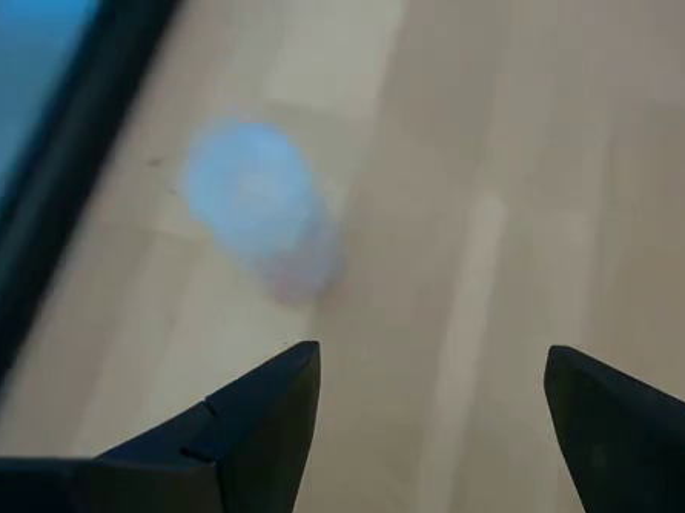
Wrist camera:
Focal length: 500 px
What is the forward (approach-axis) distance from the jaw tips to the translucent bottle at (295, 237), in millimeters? 83 millimeters
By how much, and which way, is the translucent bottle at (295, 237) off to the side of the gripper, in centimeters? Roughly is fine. left: 5 centimeters
